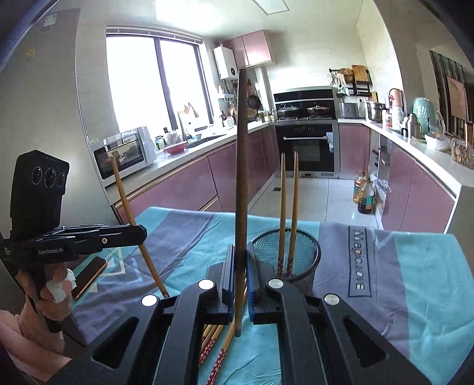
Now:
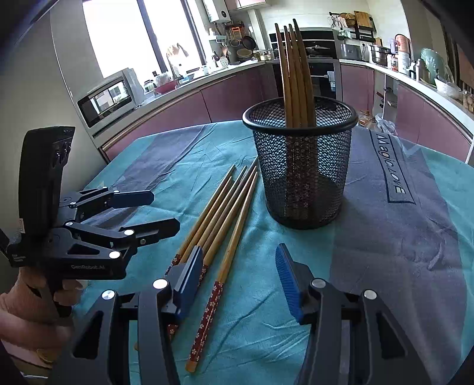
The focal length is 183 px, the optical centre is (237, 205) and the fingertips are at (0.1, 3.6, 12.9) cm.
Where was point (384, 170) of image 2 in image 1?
[351, 269]
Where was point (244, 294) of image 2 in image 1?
[239, 356]
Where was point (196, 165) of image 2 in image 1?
[206, 256]
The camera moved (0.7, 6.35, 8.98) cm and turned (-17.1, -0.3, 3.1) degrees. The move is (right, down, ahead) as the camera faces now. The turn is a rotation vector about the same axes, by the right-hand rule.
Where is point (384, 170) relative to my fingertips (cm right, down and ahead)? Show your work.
Match in image 1: (351, 269)
Lens distortion: too large to triangulate
Depth ≈ 17.3 cm
Right of the camera ≈ 18.7 cm
Down from the camera ≈ -4.4 cm
From the fingertips = (right, down, depth) - fingertips = (18.7, -4.4, 17.3) - (0.1, 3.6, 12.9) = (18.6, -8.0, 4.4) cm
Between the fingers? no
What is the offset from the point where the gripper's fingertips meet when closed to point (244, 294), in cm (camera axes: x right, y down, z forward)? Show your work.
Match in image 1: (239, 356)
Lens distortion: too large to triangulate
Depth ≈ 13.2 cm
Right of the camera ≈ 0.6 cm
Down from the camera ≈ 7.0 cm
From the fingertips = (right, down, depth) - fingertips = (0.6, 7.0, 13.2) - (0.1, 3.6, 12.9) = (0.5, 3.4, 0.3) cm
Between the fingers? no
